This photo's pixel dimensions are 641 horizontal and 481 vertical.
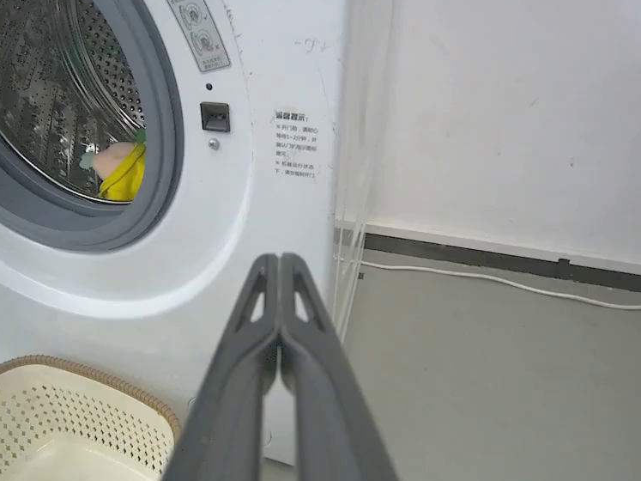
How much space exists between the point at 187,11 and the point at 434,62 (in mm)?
521

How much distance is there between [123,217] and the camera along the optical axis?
406 millimetres

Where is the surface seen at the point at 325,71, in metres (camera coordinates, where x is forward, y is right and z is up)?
(0.288, 0.003, 0.111)

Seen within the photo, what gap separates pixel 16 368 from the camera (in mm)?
499

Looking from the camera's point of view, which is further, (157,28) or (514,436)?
(514,436)

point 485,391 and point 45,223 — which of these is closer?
point 45,223

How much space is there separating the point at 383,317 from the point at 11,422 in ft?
2.088

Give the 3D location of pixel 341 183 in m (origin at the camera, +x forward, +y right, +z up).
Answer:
(0.342, 0.016, 0.045)

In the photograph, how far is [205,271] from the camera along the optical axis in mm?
410

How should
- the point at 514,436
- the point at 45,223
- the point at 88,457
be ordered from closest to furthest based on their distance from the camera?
the point at 45,223
the point at 88,457
the point at 514,436

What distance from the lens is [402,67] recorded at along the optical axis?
74.1 centimetres

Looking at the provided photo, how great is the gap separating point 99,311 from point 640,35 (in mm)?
827

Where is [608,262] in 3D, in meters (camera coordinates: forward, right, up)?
(0.834, 0.535, -0.043)

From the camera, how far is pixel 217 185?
1.206ft

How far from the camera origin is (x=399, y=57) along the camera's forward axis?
0.734 meters

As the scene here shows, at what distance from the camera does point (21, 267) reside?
0.486 m

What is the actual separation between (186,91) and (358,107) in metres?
0.140

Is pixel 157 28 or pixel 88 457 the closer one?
pixel 157 28

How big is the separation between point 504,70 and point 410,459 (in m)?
0.612

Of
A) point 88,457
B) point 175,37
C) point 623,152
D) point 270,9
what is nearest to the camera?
point 270,9

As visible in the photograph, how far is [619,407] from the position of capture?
676 mm

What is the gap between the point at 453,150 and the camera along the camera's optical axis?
0.795 metres

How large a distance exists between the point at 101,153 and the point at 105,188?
59mm
